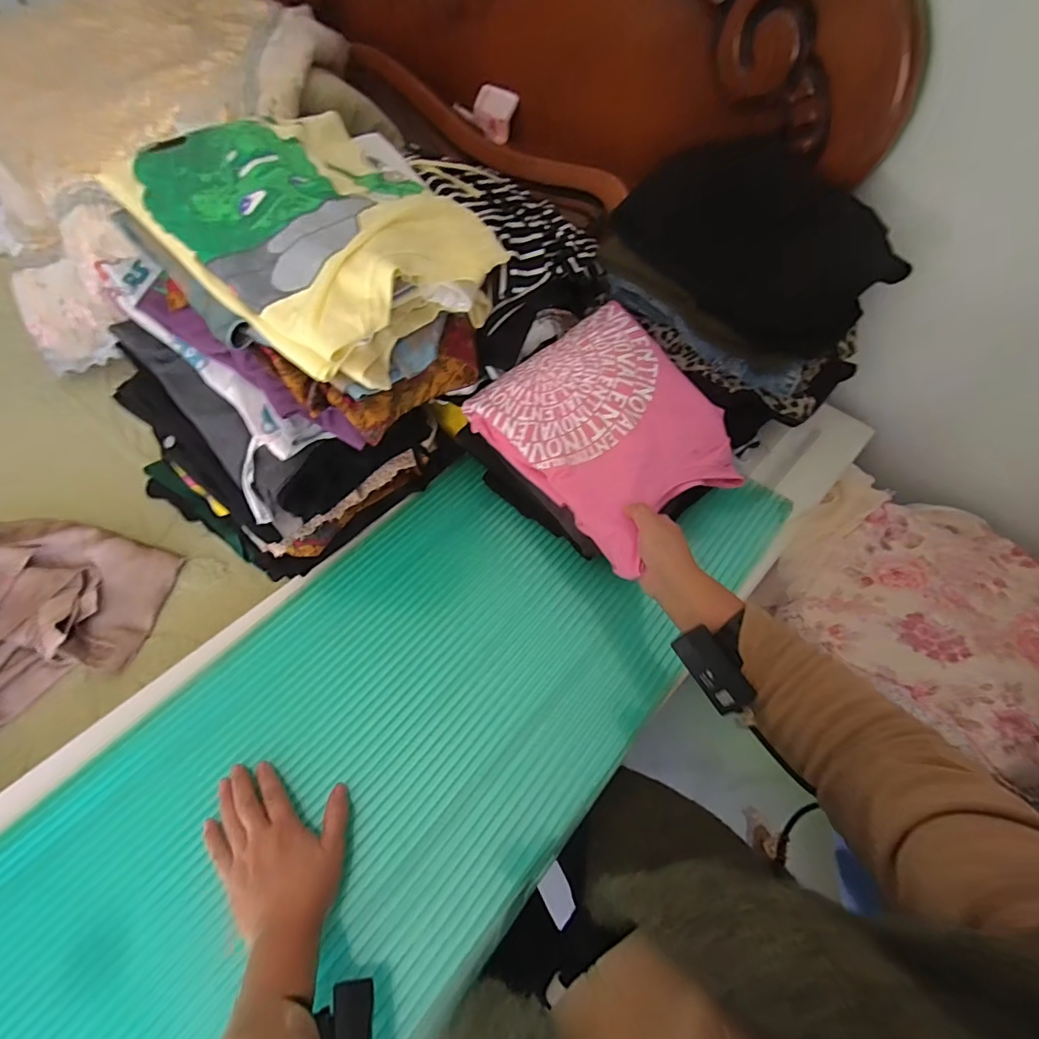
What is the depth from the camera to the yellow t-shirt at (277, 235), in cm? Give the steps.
Opposite edges: (190, 131), (392, 386)
Actual span across the view ~ 33.5 cm
Apparent span = sqrt((392 - 190)**2 + (386 - 131)**2) = 325 px
Focal length ~ 490 px
Depth = focal length * actual span / apparent span = 490 * 33.5 / 325 = 50.5 cm
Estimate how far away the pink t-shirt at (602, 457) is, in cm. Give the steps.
Opposite edges: (470, 398), (640, 577)
Actual span across the view ~ 30.7 cm
Apparent span = sqrt((640 - 470)**2 + (577 - 398)**2) = 247 px
Depth = focal length * actual span / apparent span = 490 * 30.7 / 247 = 60.9 cm
